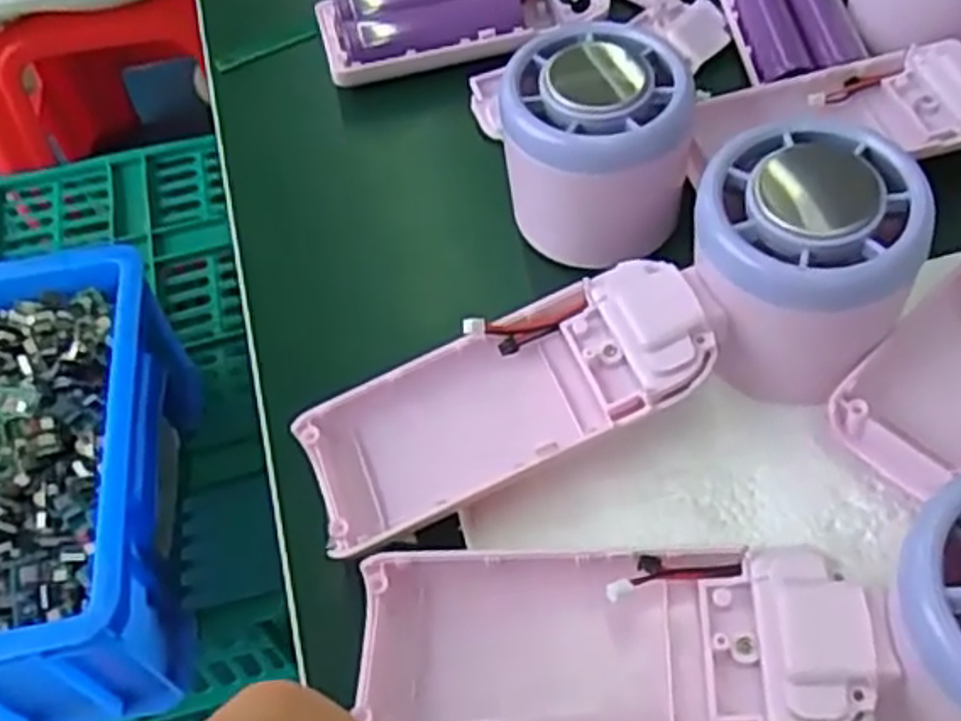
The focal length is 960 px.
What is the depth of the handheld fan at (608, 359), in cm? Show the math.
Opposite edges: (326, 552), (922, 170)
Physical span ≈ 18.6 cm
Span in pixels = √((922 − 326)² + (552 − 170)²) = 708 px
Depth = focal length × physical span ÷ span in pixels = 960 × 18.6 ÷ 708 = 25.2 cm
